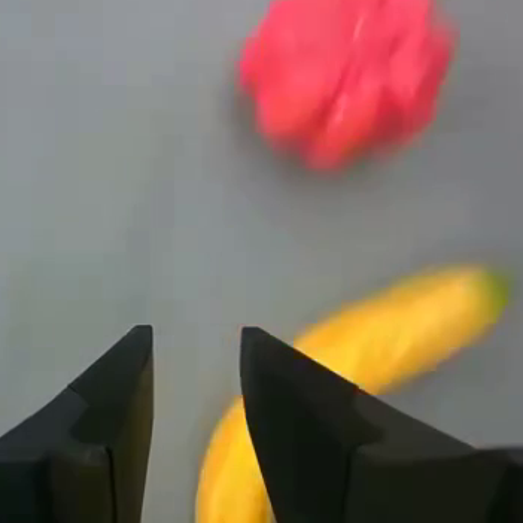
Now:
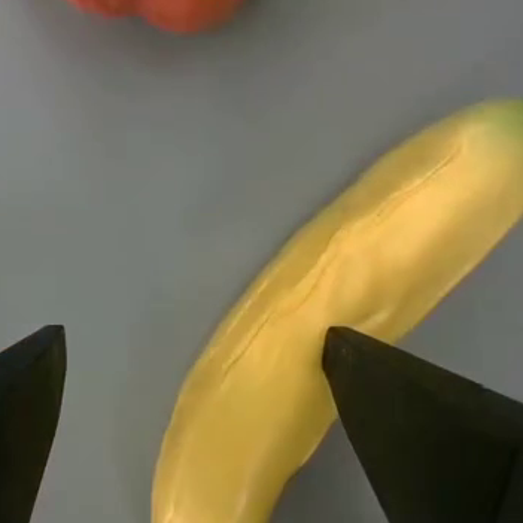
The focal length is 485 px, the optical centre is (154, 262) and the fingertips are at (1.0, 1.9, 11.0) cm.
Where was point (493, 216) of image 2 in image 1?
[455, 337]
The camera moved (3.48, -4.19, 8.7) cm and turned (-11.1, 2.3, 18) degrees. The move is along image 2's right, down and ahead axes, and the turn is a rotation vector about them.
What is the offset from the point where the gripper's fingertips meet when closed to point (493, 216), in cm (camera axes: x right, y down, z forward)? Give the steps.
Same point in image 1: (455, 337)
Lens distortion: small
With the camera's turn undone = (455, 337) rotated by (11.1, -2.3, -18) degrees = (425, 151)
Parallax in x = 425 − 493 = -68 px
Pixels from centre = 425 − 154 = 271 px
Depth = (focal length × move right − pixels from centre × move ahead) / parallax = (485 × 3.48 − 271 × 8.7) / (-68) = (1687.8 − 2357.7) / (-68) = -669.9 / (-68) = 9.9 cm
Right of the camera = (x − centre x) × depth / focal length = (493 − 154) × 9.9 / 485 = 6.9 cm
Down from the camera = (y − centre y) × depth / focal length = (216 − 262) × 9.9 / 485 = -0.9 cm
From the fingertips = (right, down, depth) − fingertips = (6.9, -0.9, 9.9) − (1.0, 1.9, 11.0) = (5.9, -2.8, -1.1) cm
If I closed now, would that point be between the fingertips? no
